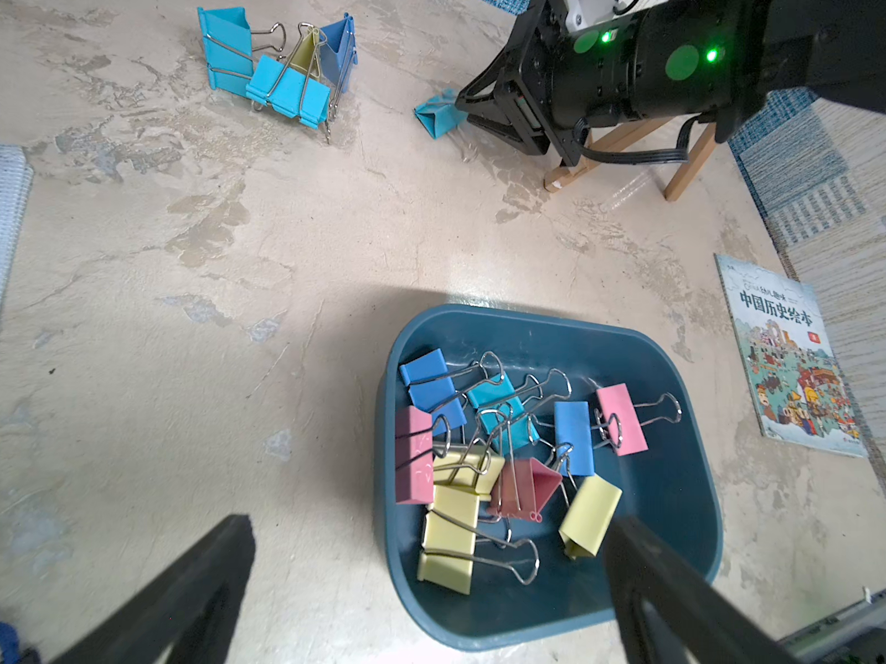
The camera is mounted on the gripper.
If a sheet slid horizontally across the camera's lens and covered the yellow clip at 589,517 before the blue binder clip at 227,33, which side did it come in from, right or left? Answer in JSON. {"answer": "right"}
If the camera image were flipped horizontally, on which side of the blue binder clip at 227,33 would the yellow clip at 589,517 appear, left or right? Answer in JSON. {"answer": "left"}
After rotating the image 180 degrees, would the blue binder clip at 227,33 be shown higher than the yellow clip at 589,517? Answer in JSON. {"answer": "no"}
